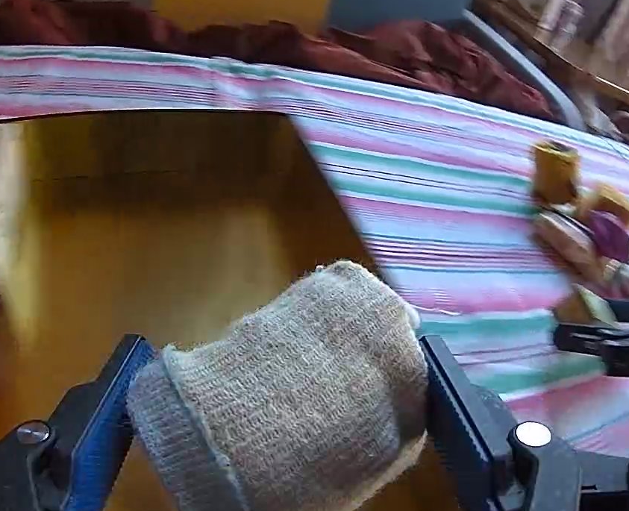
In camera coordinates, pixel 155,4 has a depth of 804mm.
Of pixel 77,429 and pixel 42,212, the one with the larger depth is pixel 42,212.
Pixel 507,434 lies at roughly 77mm from the camera.
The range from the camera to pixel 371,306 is 99mm.
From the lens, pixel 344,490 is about 88mm away.
